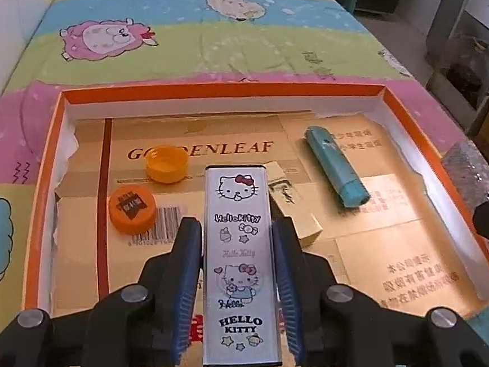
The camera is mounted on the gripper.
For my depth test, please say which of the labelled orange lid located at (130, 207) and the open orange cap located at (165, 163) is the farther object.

open orange cap

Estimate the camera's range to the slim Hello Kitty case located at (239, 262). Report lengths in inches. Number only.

4.5

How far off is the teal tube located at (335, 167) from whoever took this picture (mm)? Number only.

252

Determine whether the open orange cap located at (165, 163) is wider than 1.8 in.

No.

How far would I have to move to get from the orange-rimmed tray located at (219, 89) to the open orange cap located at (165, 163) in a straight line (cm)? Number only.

8.4

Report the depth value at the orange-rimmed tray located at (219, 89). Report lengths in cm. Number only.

28.5

